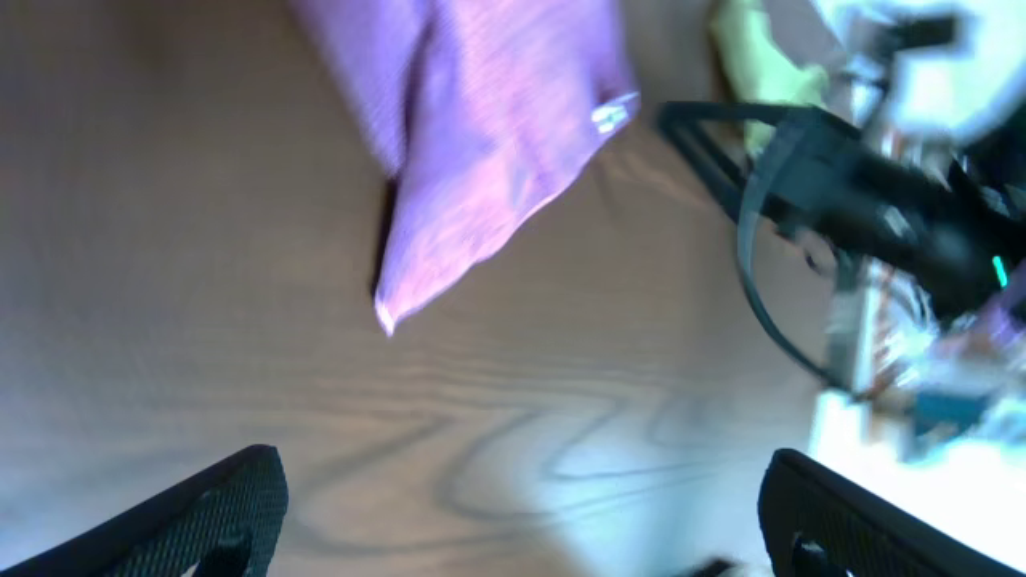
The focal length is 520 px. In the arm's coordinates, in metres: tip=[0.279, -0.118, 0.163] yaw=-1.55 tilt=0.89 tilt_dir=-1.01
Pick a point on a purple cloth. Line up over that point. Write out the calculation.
Purple cloth: at (478, 80)
Going straight down, the gripper lands at: (212, 355)
Gap right in the picture ≈ 0.136 m
Gap up in the picture ≈ 0.144 m
Picture right, in the arm's axes = (cos(yaw), sin(yaw)) = (cos(-1.55), sin(-1.55)) = (0.021, -1.000)
Picture up, in the arm's axes = (-sin(yaw), cos(yaw)) = (1.000, 0.021)
Move = gap right × picture right + gap up × picture up = 0.136 × (0.021, -1.000) + 0.144 × (1.000, 0.021) = (0.147, -0.133) m
New position = tip + move = (0.279, -0.118) + (0.147, -0.133) = (0.426, -0.251) m
Distance to move = √(0.147² + (-0.133)²) = 0.198 m
Lined up to begin with (within 0.02 m)? 0.198 ≥ 0.02, so no
